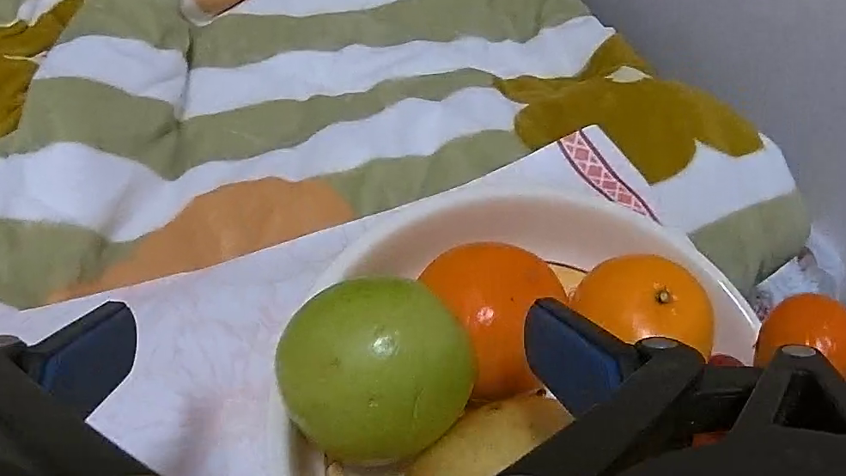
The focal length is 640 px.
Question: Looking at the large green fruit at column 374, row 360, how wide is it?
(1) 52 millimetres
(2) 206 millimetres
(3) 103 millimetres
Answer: 1

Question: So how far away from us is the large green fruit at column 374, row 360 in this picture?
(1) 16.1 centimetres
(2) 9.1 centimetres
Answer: 1

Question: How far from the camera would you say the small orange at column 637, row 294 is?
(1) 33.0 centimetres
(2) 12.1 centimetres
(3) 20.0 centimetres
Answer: 3

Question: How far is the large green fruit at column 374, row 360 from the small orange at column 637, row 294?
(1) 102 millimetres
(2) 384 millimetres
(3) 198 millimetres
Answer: 1

